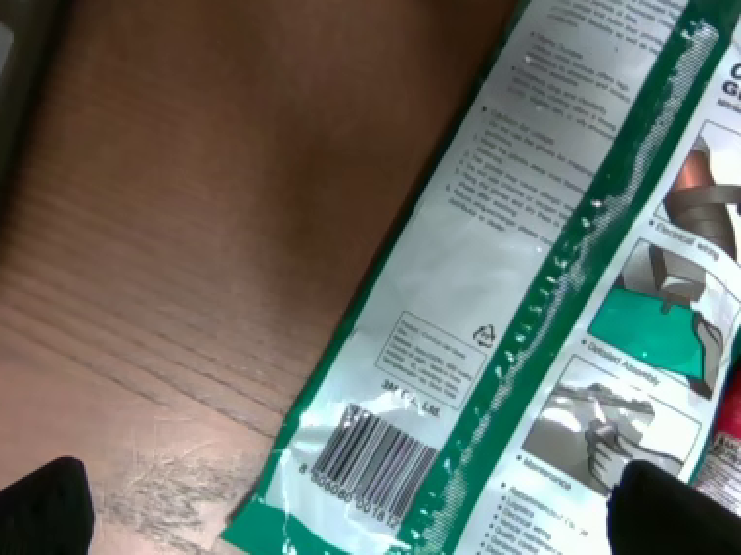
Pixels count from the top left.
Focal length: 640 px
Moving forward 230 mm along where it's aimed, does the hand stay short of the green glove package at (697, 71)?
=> Nope
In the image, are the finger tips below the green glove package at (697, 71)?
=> Yep
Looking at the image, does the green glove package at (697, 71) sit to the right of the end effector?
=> Yep
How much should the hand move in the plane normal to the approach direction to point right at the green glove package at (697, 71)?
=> 126 mm to the right and 39 mm up
